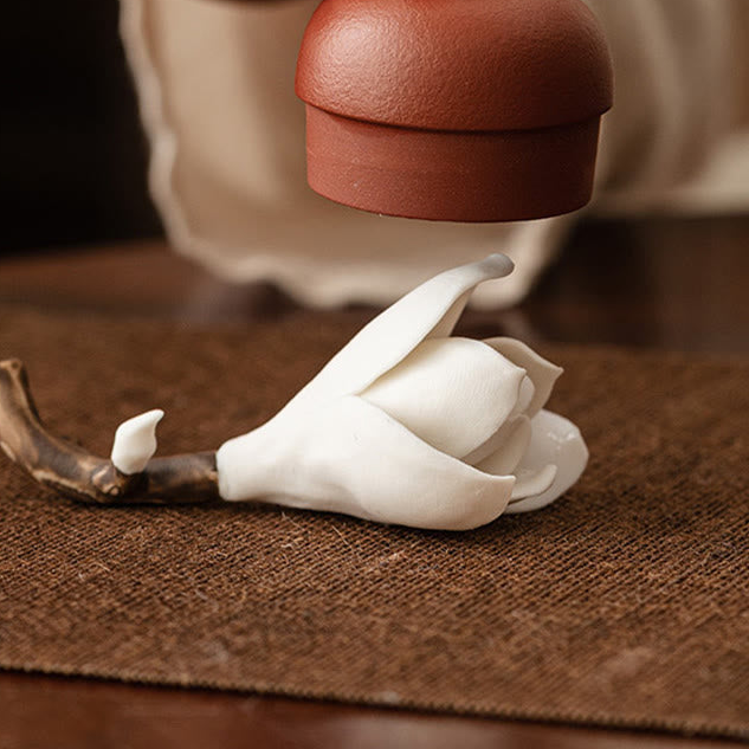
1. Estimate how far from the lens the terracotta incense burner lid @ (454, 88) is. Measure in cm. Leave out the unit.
31.7
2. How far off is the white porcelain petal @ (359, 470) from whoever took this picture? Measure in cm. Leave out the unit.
33.2
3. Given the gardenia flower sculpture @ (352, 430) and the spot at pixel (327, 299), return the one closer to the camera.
gardenia flower sculpture @ (352, 430)
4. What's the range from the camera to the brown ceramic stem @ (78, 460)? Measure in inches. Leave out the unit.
13.8
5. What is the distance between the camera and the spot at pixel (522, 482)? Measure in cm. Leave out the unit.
34.1
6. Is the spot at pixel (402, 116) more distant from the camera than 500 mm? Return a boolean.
False
